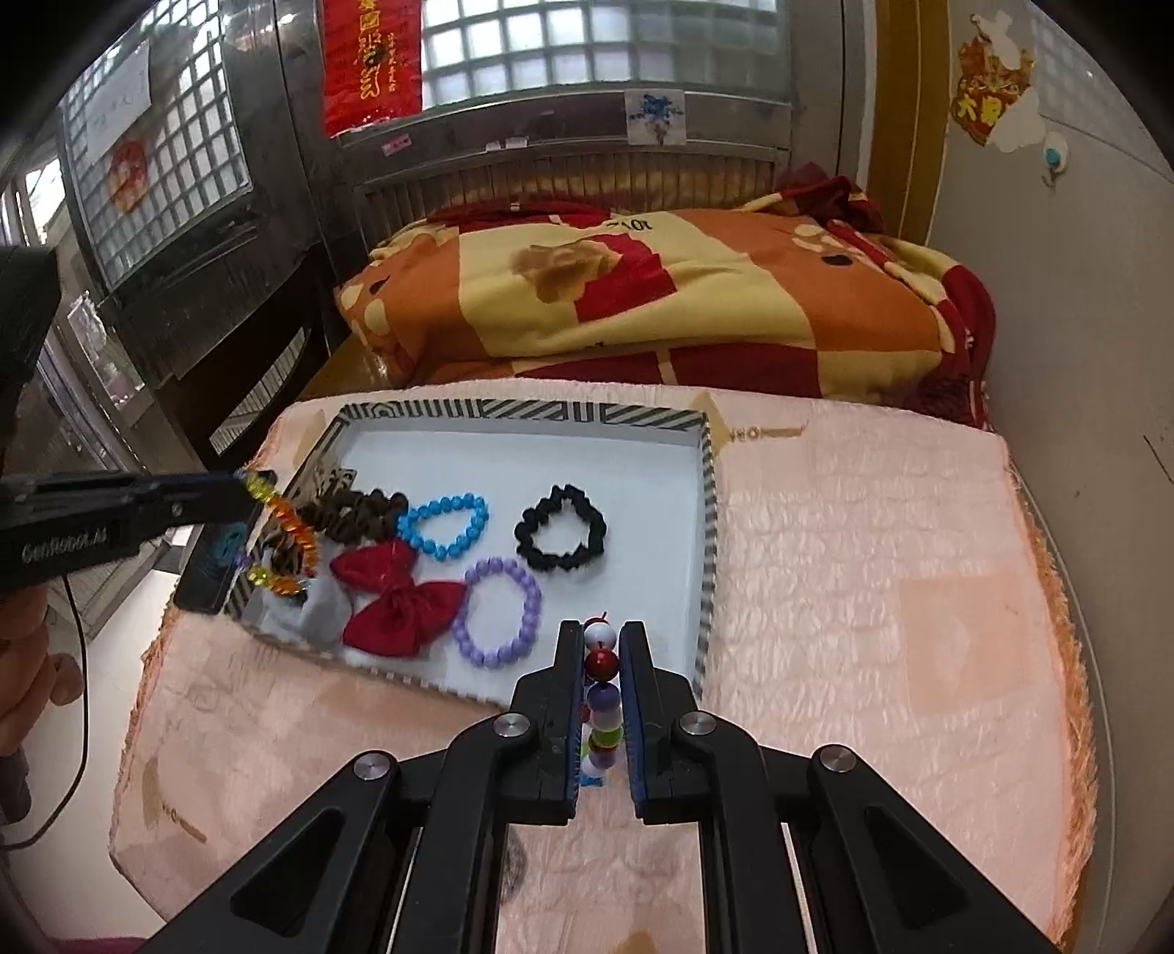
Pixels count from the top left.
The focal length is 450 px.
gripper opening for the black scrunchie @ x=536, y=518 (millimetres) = 58
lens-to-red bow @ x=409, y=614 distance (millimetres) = 252
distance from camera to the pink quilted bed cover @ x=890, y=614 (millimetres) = 253
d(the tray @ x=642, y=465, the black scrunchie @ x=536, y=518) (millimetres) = 92
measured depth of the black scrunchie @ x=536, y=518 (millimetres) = 309
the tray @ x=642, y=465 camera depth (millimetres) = 340
